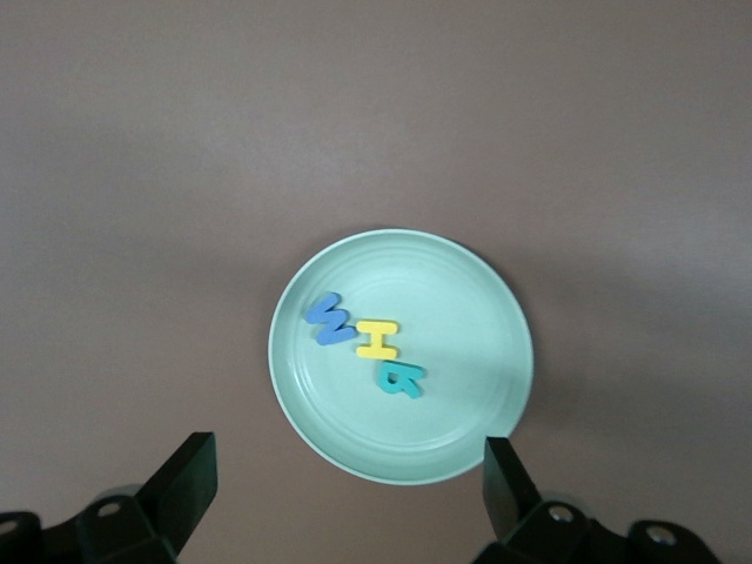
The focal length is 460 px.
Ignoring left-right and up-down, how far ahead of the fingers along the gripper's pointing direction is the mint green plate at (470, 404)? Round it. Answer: The mint green plate at (470, 404): 19 cm.
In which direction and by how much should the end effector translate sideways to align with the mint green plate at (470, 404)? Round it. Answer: 8 cm to the right, roughly.
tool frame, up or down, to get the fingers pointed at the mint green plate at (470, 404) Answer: Go down.
